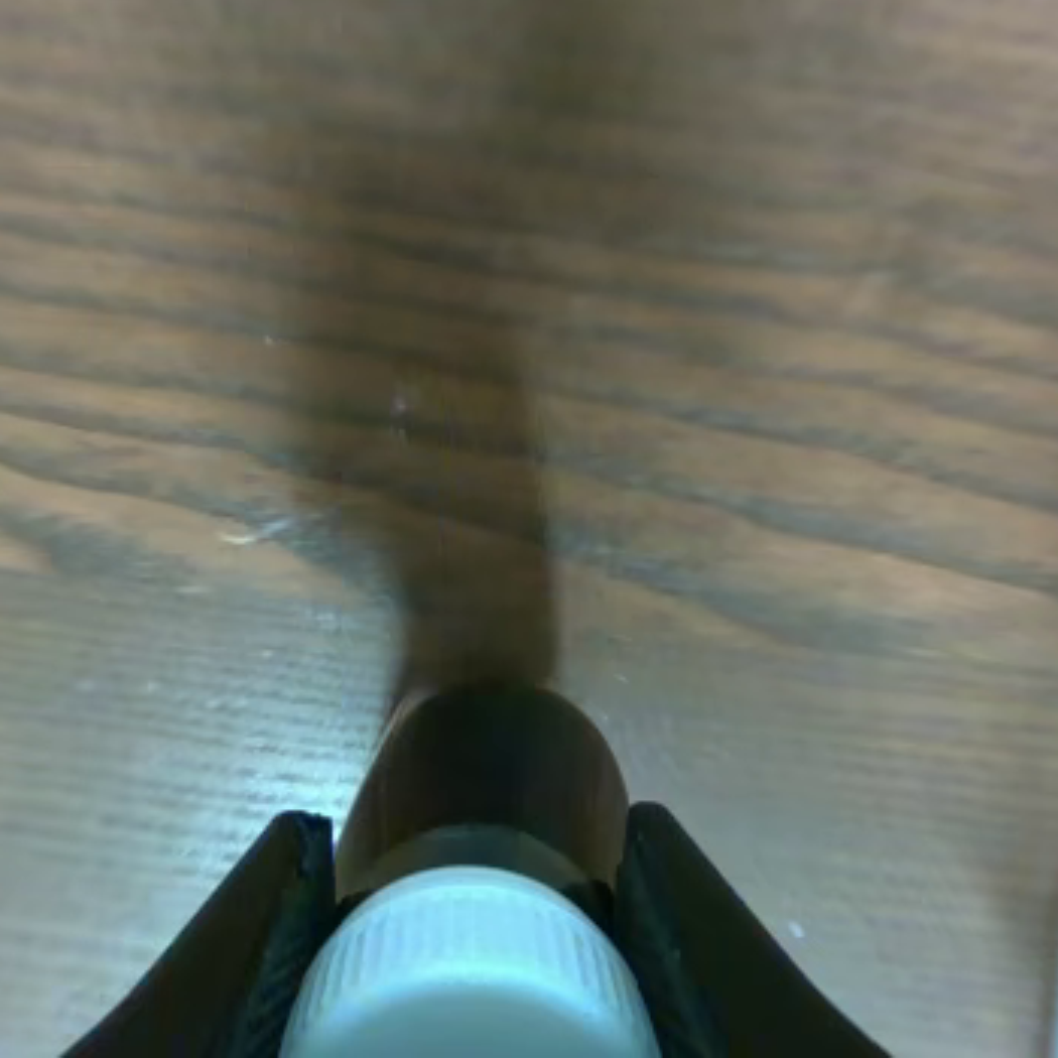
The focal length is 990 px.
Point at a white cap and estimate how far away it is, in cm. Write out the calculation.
Location: (470, 968)
Edge pixels: (315, 962), (624, 962)
Span in pixels = 624 - 315 = 309 px
True span ≈ 2.2 cm
Distance = focal length × true span / span in pixels = 990 × 2.2 / 309 = 7.0 cm
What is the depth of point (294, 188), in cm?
18.1
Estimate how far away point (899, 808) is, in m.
0.185
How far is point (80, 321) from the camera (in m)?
0.182
